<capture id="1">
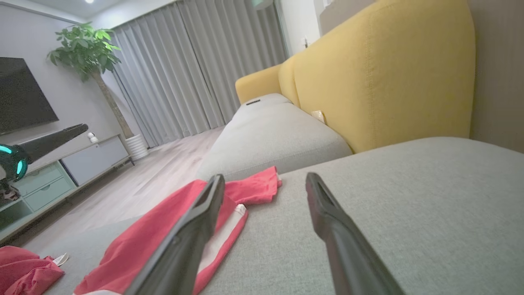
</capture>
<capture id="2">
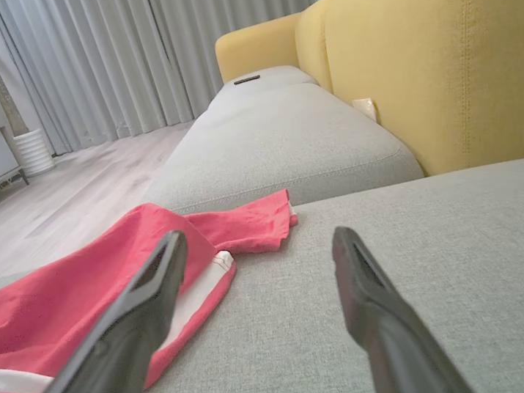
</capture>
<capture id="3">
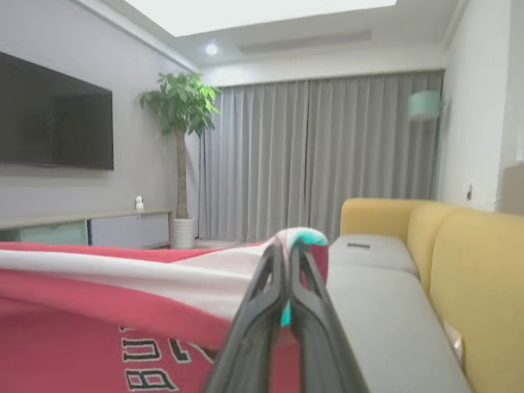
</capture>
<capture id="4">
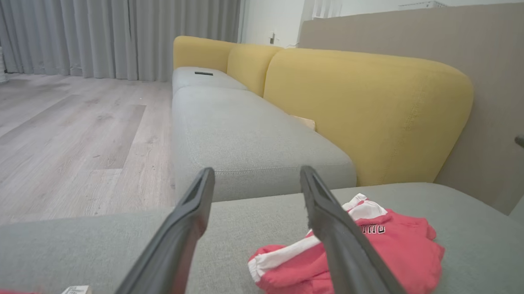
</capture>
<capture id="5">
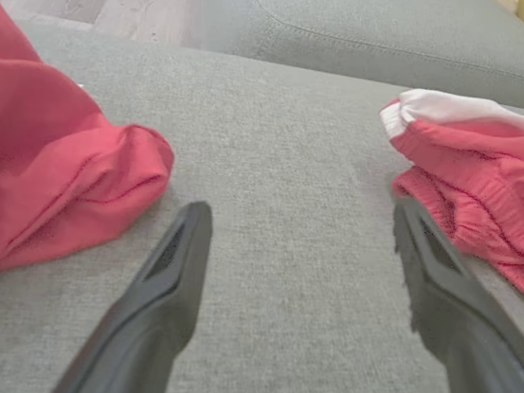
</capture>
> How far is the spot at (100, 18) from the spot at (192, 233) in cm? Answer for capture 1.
460.0
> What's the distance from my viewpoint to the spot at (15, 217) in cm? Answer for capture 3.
226.1
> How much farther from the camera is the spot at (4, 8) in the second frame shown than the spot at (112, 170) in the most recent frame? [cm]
318.0
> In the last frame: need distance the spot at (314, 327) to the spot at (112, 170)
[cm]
9.6
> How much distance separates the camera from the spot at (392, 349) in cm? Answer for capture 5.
17.9
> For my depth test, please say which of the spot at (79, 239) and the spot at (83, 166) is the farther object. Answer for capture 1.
spot at (83, 166)
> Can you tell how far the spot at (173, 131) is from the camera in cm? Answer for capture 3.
369.1
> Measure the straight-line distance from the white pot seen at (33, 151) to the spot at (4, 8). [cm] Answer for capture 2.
148.8
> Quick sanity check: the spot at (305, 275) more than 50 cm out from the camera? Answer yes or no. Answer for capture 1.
no
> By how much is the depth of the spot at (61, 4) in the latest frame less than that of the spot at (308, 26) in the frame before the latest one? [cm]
47.3
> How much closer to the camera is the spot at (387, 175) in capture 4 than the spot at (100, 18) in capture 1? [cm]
236.4
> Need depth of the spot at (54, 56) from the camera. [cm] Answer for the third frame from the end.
255.4
